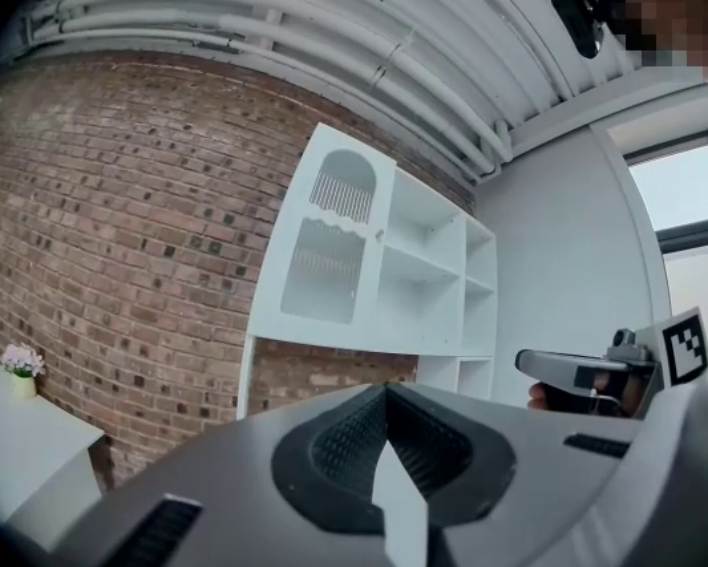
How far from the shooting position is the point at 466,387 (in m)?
0.846

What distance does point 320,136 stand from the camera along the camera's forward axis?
529 mm

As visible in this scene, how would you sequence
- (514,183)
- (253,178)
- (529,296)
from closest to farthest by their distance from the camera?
1. (253,178)
2. (529,296)
3. (514,183)

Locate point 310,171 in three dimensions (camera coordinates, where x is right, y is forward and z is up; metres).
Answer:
(-0.125, 0.504, 0.303)

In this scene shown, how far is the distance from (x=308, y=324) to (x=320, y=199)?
32.8 centimetres

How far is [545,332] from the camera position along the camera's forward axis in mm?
791

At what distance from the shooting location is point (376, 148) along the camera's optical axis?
3.361ft

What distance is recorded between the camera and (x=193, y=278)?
0.616 m

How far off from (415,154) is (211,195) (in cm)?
120.2

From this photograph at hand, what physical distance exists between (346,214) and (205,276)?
534 mm

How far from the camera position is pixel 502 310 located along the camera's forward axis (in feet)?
3.435

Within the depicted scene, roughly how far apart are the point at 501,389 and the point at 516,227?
105.3 centimetres

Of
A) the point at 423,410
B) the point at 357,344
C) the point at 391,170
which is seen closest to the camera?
the point at 423,410

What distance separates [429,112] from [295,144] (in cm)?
74.7

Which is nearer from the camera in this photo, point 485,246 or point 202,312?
point 202,312

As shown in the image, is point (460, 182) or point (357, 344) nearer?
point (357, 344)

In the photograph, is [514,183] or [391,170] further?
[514,183]

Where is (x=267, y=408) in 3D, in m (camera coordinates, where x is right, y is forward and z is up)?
(-0.330, 0.664, -0.462)

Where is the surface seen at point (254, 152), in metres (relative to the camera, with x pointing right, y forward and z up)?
(-0.444, 0.740, 0.560)

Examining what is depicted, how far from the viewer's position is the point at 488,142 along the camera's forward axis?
35.22 inches

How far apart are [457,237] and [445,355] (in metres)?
0.504

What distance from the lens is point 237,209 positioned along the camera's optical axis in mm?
698

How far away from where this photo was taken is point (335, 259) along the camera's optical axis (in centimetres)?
59.9
